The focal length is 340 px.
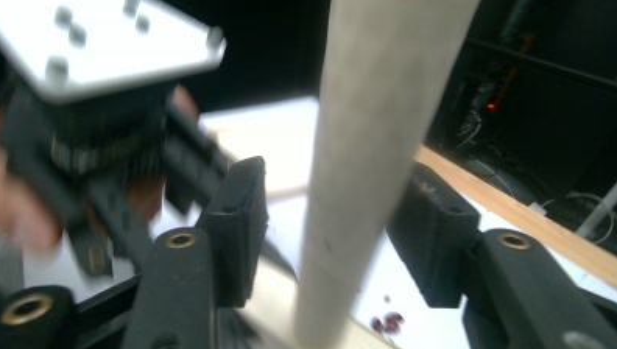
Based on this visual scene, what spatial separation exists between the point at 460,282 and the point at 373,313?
0.809ft

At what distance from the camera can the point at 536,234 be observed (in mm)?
448

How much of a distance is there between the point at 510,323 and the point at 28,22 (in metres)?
0.147

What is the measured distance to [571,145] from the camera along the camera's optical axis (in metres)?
1.550

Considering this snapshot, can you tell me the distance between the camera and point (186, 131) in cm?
16.8

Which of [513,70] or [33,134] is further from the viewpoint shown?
[513,70]

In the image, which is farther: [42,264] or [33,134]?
[42,264]

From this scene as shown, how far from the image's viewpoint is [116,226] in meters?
0.126

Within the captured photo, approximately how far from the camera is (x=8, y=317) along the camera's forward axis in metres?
0.052

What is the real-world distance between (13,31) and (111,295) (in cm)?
9.0

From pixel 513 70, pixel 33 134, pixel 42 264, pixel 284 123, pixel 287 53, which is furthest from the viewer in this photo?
pixel 513 70

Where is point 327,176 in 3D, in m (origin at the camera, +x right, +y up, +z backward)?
(0.004, -0.001, -0.079)

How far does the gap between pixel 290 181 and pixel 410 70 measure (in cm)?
38.9

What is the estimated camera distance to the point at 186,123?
0.168m

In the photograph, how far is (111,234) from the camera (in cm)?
12.7

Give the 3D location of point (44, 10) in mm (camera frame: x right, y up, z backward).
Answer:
(-86, 53, -107)

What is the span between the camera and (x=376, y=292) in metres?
0.323

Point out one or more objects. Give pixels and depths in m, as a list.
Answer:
- pale handle (376, 144): 0.070 m
